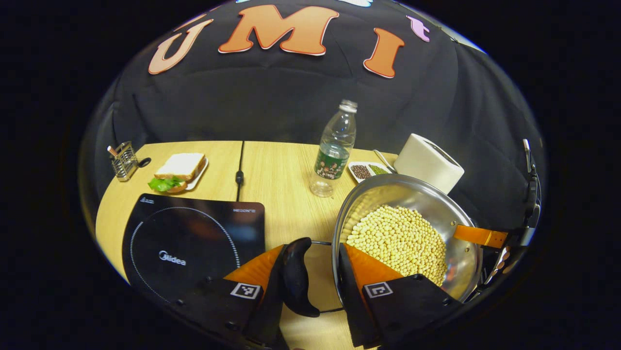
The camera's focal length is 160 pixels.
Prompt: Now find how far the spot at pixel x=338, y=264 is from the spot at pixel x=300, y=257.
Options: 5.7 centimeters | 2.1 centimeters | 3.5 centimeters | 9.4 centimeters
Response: 3.5 centimeters

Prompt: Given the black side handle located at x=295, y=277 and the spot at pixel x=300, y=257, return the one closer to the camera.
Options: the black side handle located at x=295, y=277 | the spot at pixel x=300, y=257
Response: the black side handle located at x=295, y=277

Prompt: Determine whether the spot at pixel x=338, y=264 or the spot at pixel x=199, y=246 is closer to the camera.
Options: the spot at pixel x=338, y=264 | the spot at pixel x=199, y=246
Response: the spot at pixel x=338, y=264

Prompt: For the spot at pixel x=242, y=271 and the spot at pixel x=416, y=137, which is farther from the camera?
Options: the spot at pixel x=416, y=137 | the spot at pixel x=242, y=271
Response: the spot at pixel x=416, y=137

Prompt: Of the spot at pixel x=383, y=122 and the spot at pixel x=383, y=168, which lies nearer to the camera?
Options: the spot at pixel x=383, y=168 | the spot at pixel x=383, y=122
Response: the spot at pixel x=383, y=168

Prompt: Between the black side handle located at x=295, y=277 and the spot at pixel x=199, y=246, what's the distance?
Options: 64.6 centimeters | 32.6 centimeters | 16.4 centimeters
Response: 16.4 centimeters

